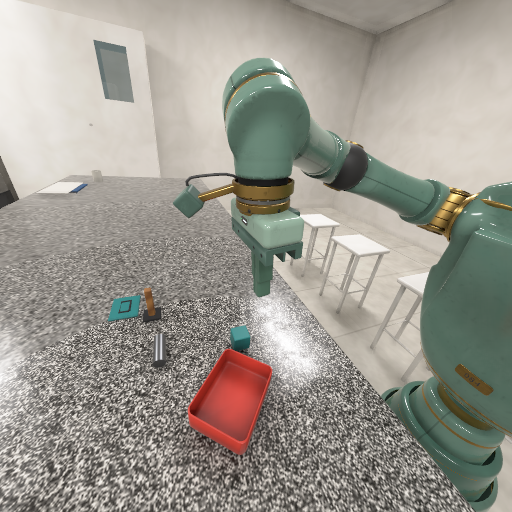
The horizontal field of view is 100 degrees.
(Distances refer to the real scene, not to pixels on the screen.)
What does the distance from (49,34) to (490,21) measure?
16.772ft

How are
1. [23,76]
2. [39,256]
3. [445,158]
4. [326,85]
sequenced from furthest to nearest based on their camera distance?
1. [326,85]
2. [445,158]
3. [23,76]
4. [39,256]

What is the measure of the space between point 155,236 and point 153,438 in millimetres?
840

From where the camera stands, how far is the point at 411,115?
345.2 cm

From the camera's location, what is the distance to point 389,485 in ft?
1.068

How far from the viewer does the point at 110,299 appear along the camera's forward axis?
0.622 meters

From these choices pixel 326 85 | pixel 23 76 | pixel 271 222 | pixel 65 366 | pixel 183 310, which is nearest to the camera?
pixel 271 222

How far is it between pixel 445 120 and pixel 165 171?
4369 mm

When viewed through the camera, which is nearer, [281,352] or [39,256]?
[281,352]

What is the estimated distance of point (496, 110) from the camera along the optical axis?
2.577 metres

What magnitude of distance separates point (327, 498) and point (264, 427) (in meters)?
0.122

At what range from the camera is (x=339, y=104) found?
421.7cm

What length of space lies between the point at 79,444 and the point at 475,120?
14.645ft

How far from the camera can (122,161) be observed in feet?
10.155

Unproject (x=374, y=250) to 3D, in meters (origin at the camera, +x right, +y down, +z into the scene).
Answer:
(0.933, -0.043, 1.669)

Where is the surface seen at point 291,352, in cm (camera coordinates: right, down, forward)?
(8.7, 23.6, 51.8)

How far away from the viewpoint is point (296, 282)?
230.4 centimetres

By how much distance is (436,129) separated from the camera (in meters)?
3.157

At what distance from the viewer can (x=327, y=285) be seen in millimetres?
2306

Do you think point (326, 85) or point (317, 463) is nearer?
point (317, 463)

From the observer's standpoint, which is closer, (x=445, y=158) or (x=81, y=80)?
(x=81, y=80)

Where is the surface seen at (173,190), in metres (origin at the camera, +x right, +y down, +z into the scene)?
(-0.727, -0.577, 1.868)

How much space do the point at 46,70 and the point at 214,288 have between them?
363.7cm
